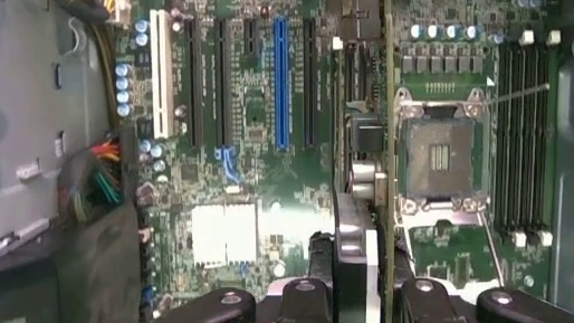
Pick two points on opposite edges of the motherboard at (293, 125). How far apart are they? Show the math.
Physical size ≈ 29.6 cm
Edge pixels: (137, 134), (545, 112)
Apparent size = √((545 - 137)² + (134 - 112)²) = 409 px
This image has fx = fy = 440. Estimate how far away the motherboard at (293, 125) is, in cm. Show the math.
Distance = focal length · physical size / apparent size = 440 · 29.6 / 409 = 31.8 cm
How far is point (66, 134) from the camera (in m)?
0.26
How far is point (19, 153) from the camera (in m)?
0.21
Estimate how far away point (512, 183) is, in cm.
32.9
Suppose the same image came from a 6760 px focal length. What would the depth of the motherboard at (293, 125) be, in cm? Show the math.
Distance = focal length · physical size / apparent size = 6760 · 29.6 / 409 = 489.2 cm
